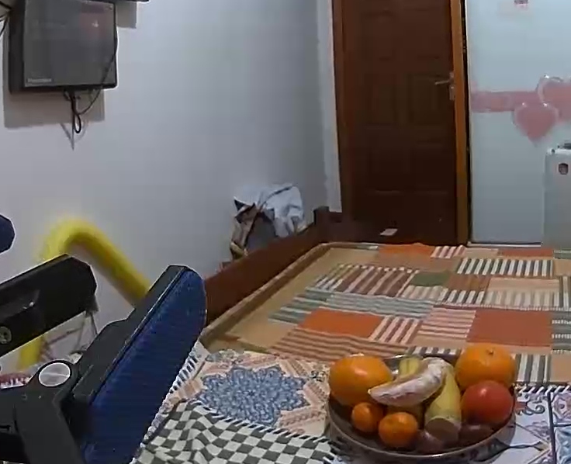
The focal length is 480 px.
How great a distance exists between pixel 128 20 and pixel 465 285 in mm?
1463

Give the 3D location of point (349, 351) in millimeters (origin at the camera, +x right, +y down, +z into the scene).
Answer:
(125, 255, 991)

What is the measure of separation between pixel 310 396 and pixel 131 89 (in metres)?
1.46

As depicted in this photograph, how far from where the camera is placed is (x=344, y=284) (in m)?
1.36

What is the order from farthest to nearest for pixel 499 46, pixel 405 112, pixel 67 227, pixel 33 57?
pixel 405 112, pixel 499 46, pixel 67 227, pixel 33 57

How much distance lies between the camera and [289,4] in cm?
265.7

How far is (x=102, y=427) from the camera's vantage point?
8.2cm

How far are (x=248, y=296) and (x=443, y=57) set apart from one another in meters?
2.12

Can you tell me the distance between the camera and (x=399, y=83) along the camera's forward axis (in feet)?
9.39

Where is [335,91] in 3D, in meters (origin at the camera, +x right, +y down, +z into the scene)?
(0.321, -0.927, 3.087)

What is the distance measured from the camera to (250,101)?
2.39 meters

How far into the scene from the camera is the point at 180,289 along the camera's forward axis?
0.12 m

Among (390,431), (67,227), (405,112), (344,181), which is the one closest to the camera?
(390,431)

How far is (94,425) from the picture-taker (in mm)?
80

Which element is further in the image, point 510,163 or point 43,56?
point 510,163

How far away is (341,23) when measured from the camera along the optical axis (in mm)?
2947

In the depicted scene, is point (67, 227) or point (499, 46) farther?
point (499, 46)

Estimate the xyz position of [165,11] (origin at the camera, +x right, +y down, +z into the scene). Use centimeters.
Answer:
(-52.5, -85.4, 176.6)

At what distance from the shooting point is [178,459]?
0.44 m

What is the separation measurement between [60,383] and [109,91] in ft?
5.55

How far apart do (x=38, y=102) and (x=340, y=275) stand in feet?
3.53

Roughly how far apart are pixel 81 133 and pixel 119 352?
5.196ft

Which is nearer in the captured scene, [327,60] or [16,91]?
[16,91]
